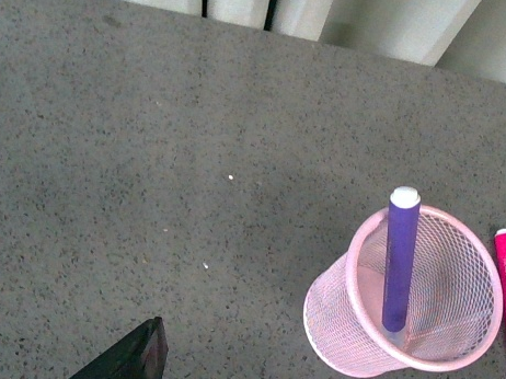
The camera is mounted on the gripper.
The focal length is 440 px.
### Is the gripper going to be short of the purple pen at 404,201 even after moving 20 cm in the direction it points? Reply YES or NO.
NO

### Relative to where the hand is now, is the purple pen at 404,201 left or right?
right

